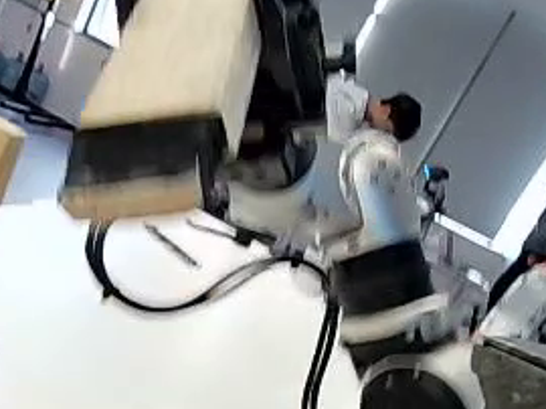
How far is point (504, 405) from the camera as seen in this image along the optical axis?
0.09m

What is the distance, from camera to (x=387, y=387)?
34.7 cm

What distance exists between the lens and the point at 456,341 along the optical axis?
1.184ft

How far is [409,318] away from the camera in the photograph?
353 millimetres

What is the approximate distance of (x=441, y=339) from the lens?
356 mm

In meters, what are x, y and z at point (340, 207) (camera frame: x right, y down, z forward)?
(0.036, 0.002, 0.337)

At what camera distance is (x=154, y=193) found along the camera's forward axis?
184 mm

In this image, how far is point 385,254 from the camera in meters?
0.35

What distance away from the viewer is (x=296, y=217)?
1.045 ft

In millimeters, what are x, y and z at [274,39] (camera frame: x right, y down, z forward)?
(0, -63, 259)

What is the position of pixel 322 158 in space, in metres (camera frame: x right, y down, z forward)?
(0.025, -0.022, 0.328)

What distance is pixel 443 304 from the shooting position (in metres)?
0.37
